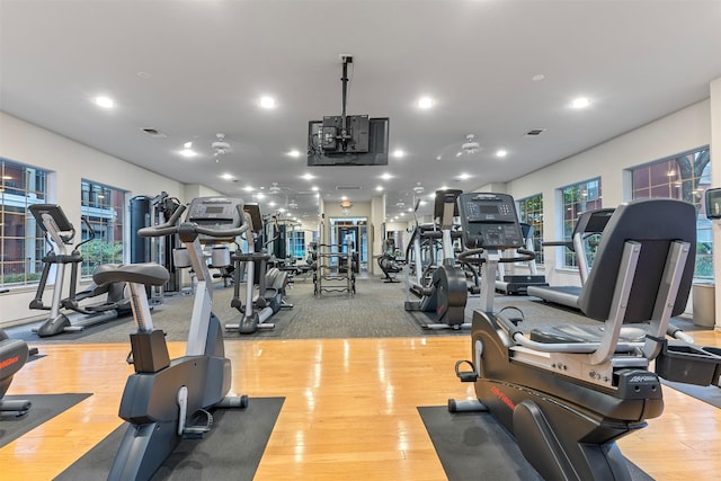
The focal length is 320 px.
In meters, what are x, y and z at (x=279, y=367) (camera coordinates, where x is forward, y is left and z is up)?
(2.85, 0.71, -1.12)

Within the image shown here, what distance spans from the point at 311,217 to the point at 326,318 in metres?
14.2

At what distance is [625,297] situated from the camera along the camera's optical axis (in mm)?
1081

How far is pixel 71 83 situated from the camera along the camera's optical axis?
12.3 feet

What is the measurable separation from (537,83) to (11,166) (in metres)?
7.50

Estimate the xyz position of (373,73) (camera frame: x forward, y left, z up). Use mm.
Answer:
(3617, -144, 1859)

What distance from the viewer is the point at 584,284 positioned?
1249 mm

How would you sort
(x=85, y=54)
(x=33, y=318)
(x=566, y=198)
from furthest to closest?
(x=566, y=198), (x=33, y=318), (x=85, y=54)

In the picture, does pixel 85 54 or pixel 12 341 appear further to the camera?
pixel 85 54

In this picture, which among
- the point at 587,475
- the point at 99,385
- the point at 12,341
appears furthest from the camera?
the point at 99,385

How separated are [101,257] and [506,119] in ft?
26.9

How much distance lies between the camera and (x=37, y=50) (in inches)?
122

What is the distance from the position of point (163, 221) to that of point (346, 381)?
556 cm

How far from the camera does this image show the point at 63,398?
2307 mm

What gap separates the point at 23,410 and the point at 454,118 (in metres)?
5.47

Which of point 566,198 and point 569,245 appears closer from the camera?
point 569,245

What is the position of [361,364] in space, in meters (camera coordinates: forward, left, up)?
(2.90, -0.01, -1.11)

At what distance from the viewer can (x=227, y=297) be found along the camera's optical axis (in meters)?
6.93

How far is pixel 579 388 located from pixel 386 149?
10.6 feet

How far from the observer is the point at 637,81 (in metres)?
3.86

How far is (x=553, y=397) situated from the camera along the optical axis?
134cm

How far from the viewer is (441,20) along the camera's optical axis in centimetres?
279

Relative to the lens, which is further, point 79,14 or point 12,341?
point 79,14
